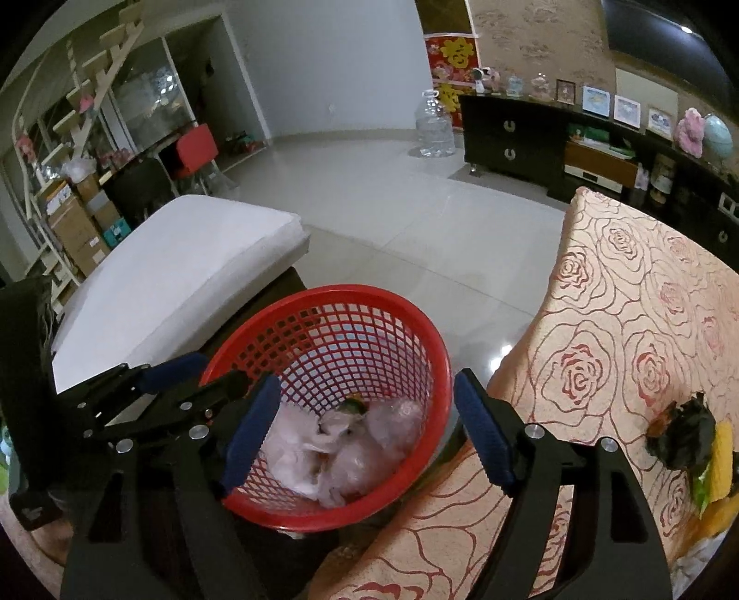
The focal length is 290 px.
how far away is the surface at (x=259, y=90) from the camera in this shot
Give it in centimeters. 245.4 cm
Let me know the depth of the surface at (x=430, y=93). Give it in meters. 1.330 m
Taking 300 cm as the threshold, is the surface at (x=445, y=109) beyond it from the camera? no
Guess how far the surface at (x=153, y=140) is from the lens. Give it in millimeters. 2173 mm
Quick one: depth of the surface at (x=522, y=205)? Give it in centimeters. 105.4 cm
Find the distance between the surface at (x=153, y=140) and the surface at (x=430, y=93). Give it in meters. 3.037 m
